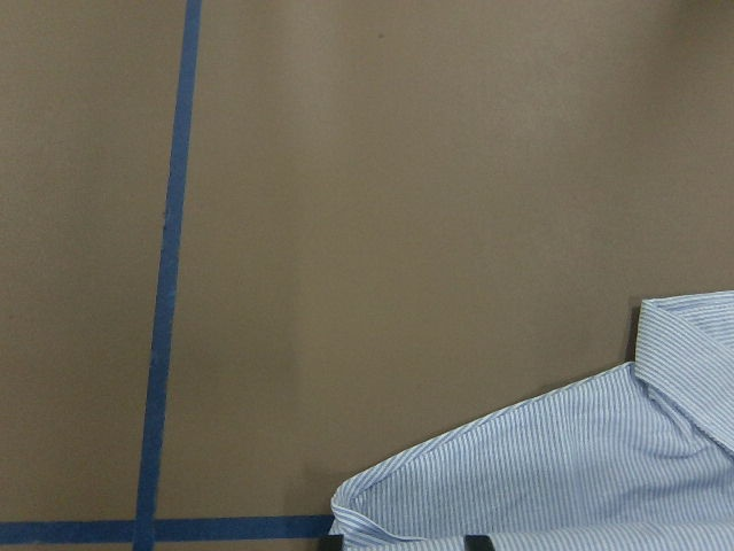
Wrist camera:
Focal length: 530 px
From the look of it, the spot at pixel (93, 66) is 32.2 cm from the camera.
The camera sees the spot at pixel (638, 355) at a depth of 27.4 cm.
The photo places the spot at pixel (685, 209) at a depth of 30.6 cm.
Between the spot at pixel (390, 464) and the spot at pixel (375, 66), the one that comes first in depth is the spot at pixel (390, 464).
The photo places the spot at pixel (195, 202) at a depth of 29.7 cm.
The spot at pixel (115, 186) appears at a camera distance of 29.9 cm.
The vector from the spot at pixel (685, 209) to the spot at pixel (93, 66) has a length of 36.0 cm.
